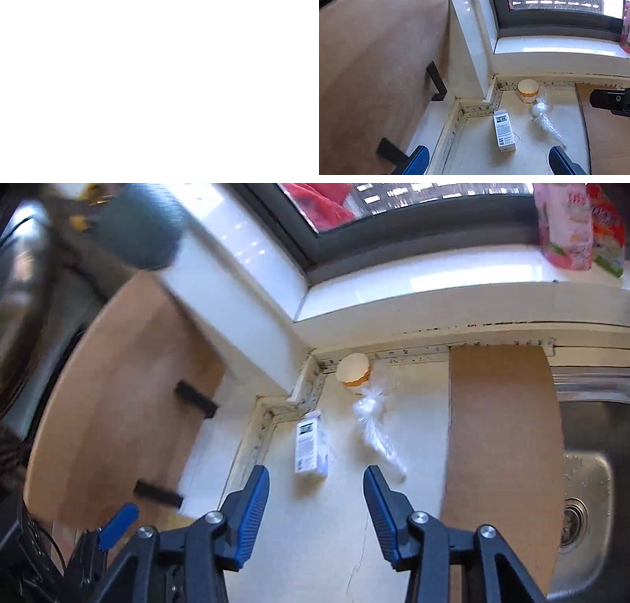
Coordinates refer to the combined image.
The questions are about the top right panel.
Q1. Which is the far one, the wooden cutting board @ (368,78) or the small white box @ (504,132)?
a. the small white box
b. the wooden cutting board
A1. a

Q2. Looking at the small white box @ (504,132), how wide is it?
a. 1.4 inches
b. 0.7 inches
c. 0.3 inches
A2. a

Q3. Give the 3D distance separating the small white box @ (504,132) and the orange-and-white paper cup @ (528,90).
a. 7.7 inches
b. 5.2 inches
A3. b

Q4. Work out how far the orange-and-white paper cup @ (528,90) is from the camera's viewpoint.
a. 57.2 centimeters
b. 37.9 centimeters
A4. b

